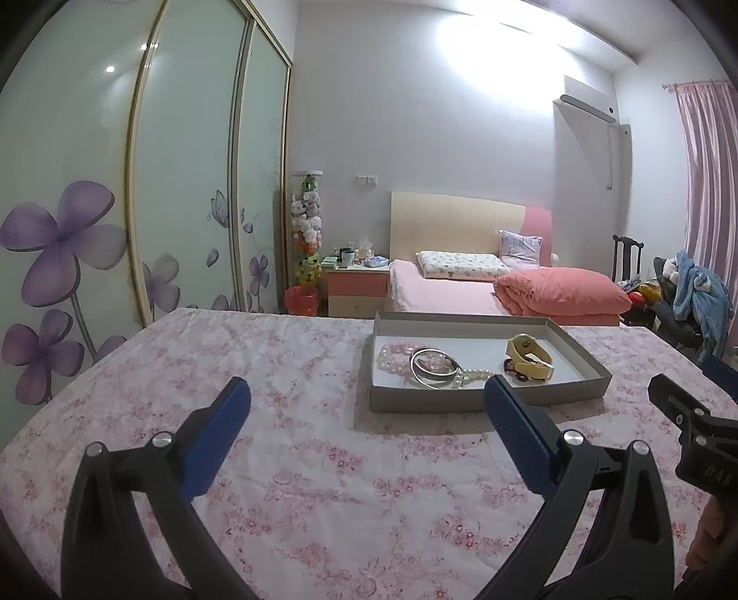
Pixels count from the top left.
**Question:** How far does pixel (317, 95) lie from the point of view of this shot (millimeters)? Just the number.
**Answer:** 1894

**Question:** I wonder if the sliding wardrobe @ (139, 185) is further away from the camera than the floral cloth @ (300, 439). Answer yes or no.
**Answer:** yes

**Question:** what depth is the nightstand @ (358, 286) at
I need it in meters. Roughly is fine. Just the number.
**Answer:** 2.06

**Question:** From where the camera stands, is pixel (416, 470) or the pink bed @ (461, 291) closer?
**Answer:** pixel (416, 470)

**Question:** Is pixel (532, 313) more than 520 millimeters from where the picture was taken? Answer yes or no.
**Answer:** yes

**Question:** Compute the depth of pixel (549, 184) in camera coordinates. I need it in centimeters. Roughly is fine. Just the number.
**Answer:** 205

